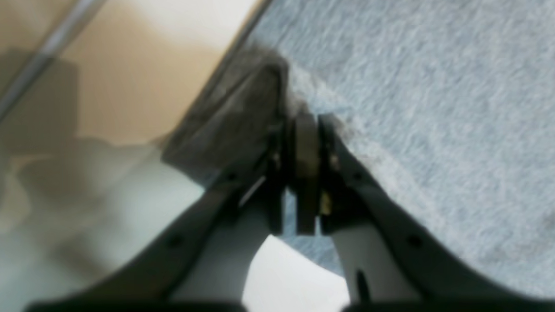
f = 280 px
The distance between the lens and the point at (528, 77) is 171 mm.
In the depth comparison of the point at (482, 253) and the point at (151, 47), the closer one is the point at (151, 47).
Straight-line distance, the point at (551, 286) to the point at (67, 261): 336 mm.
The camera sees the point at (551, 286) at a depth of 214 mm.
Relative to the camera, the point at (92, 173) is deeper than the point at (246, 170) by 47 mm.
In camera coordinates, the point at (67, 261) has a depth of 143 mm.
